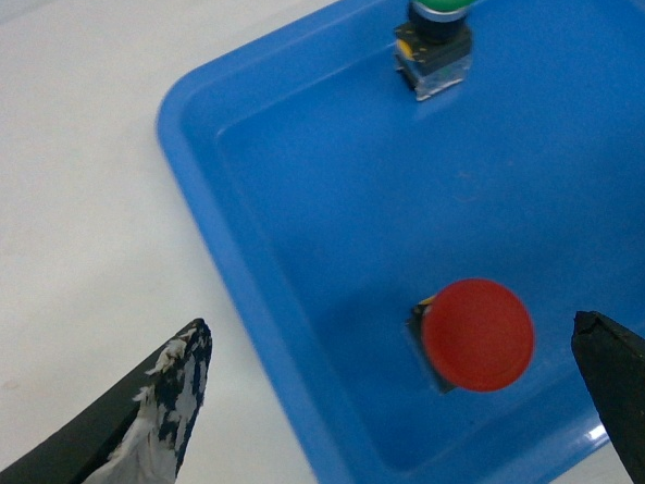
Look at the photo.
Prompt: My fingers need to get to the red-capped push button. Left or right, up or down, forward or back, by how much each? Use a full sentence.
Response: My fingers reach the red-capped push button once I move 3.1 cm right, 3.3 cm down and 3.4 cm forward.

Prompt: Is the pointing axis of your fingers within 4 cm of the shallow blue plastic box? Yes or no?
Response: no

